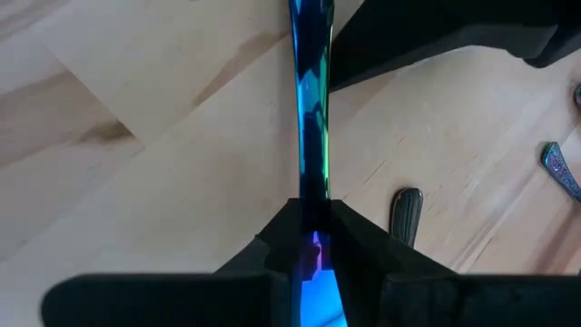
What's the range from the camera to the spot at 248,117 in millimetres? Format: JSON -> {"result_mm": 113}
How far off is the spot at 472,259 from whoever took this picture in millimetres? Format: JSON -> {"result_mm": 191}
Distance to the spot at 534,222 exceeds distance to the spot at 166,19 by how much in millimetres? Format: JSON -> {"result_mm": 123}
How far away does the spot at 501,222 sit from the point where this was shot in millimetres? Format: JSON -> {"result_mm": 199}
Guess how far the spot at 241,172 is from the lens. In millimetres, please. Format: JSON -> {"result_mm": 114}
